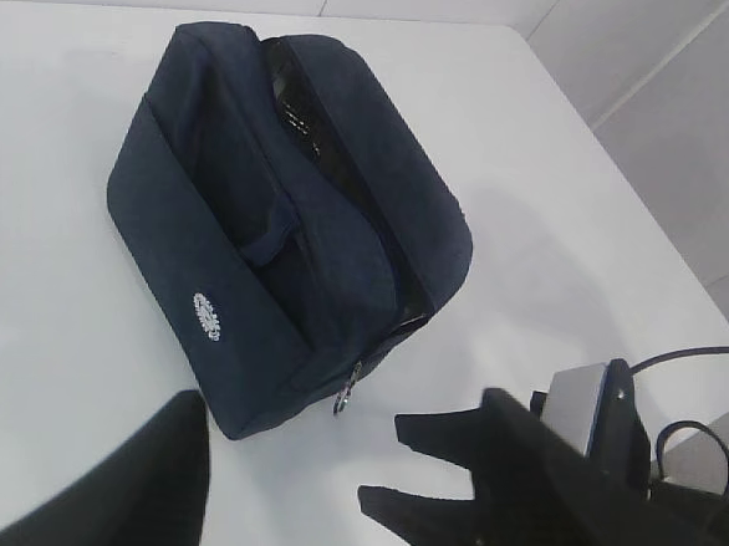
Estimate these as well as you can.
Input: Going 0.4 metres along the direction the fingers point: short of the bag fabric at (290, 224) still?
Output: no
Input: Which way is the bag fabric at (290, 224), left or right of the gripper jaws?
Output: left
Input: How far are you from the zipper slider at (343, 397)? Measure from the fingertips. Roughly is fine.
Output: 0.32 metres
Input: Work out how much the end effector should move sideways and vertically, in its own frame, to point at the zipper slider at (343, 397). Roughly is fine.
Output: 0.01 metres right / 0.17 metres down
